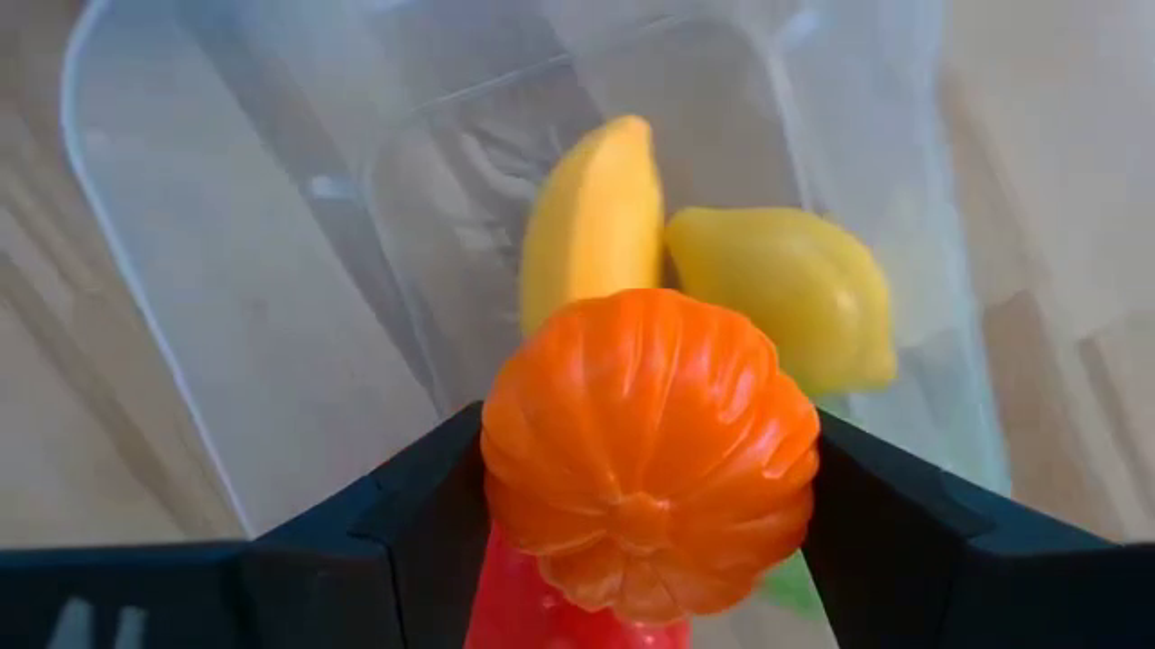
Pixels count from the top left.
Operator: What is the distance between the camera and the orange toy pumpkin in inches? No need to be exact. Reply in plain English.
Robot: The depth is 3 inches.
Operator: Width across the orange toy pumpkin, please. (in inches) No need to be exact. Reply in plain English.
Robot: My estimate is 2 inches.
